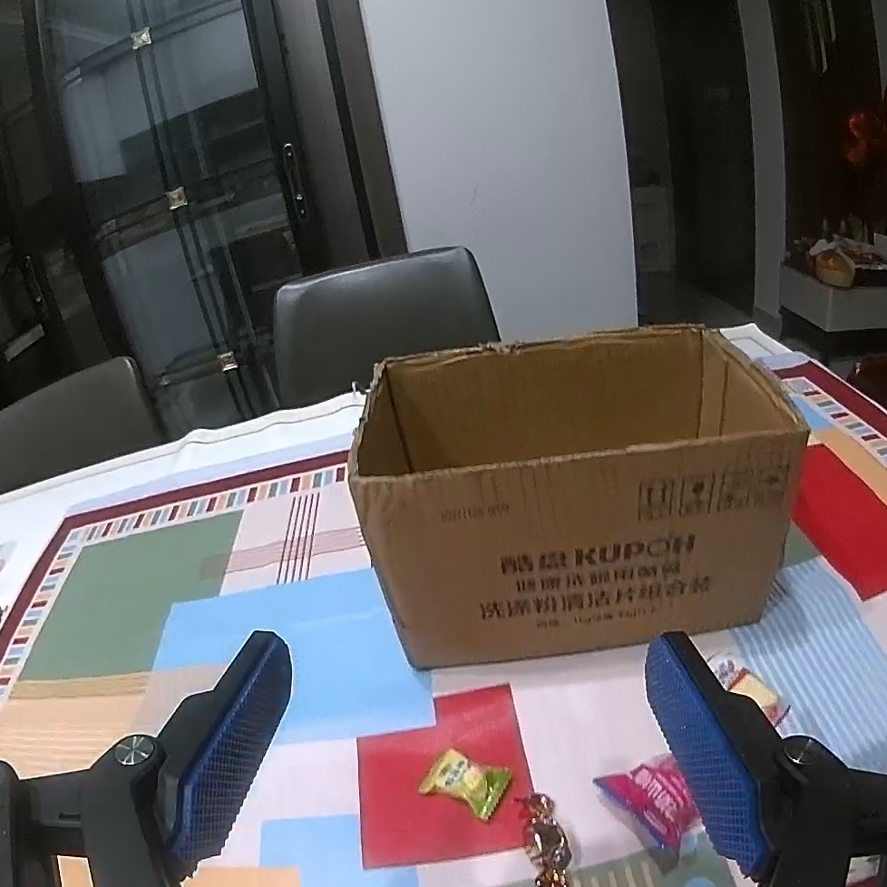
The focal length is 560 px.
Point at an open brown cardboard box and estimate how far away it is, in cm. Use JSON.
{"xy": [579, 529], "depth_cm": 26.8}
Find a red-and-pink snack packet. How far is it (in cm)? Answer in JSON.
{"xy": [646, 794], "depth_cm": 23.1}
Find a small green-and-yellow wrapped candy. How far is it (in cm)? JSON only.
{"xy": [464, 782], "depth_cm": 26.6}
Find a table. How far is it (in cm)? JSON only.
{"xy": [130, 510], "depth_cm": 57.6}
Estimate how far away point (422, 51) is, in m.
0.997
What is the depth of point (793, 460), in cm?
24.3
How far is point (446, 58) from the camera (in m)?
1.013
